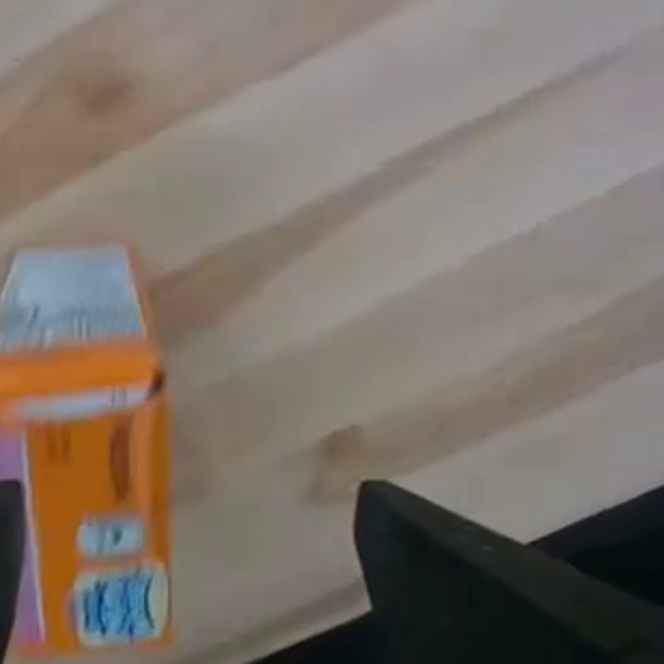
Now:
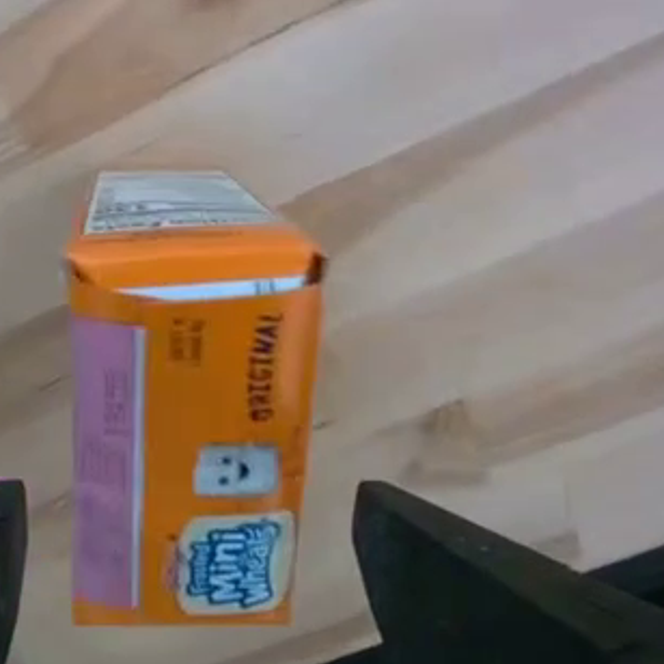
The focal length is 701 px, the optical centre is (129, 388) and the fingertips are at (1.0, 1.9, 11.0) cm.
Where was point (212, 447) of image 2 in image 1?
[88, 520]
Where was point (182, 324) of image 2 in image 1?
[55, 432]
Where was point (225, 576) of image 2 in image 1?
[113, 615]
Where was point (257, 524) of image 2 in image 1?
[133, 574]
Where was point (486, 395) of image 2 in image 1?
[375, 420]
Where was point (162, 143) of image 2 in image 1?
[70, 221]
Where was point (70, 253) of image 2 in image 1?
out of view
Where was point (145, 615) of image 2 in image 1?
[53, 649]
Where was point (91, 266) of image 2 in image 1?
out of view
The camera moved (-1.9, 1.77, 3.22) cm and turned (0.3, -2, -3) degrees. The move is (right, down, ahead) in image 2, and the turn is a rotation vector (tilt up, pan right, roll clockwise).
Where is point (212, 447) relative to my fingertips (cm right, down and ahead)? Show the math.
Match in image 1: (88, 520)
Lens distortion: small
Without the rotation = (88, 520) rotated by (-0.3, 2, 3) degrees = (106, 522)
Disparity in x = 106 − 212 = -106 px
Pixels from centre = 106 − 129 = -23 px
Depth = (focal length × move right − pixels from centre × move ahead) ÷ disparity = (701 × (-1.9) − (-23) × 3.22) ÷ (-106) = (-1331.9 − (-74.06)) ÷ (-106) = -1257.84 ÷ (-106) = 11.9 cm
Right of the camera = (x − centre x) × depth ÷ focal length = (212 − 129) × 11.9 ÷ 701 = 1.4 cm
Down from the camera = (y − centre y) × depth ÷ focal length = (447 − 388) × 11.9 ÷ 701 = 1.0 cm
From the fingertips = (right, down, depth) − fingertips = (1.4, 1.0, 11.9) − (1.0, 1.9, 11.0) = (0.4, -0.9, 0.9) cm
Is that point where the fingertips would close? maybe
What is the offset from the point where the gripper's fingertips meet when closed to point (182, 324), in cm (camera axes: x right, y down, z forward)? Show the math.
Match in image 1: (55, 432)
Lens distortion: small
Without the rotation = (55, 432) rotated by (-0.3, 2, 3) degrees = (77, 432)
Disparity in y = 432 − 324 = 108 px
Pixels from centre = 432 − 388 = 44 px
Depth = (focal length × move down − pixels from centre × move ahead) ÷ disparity = (701 × 1.77 − 44 × 3.22) ÷ 108 = (1240.77 − 141.68) ÷ 108 = 1099.09 ÷ 108 = 10.2 cm
Right of the camera = (x − centre x) × depth ÷ focal length = (182 − 129) × 10.2 ÷ 701 = 0.8 cm
Down from the camera = (y − centre y) × depth ÷ focal length = (324 − 388) × 10.2 ÷ 701 = -0.9 cm
From the fingertips = (right, down, depth) − fingertips = (0.8, -0.9, 10.2) − (1.0, 1.9, 11.0) = (-0.2, -2.8, -0.8) cm
Is that point where the fingertips would close? no
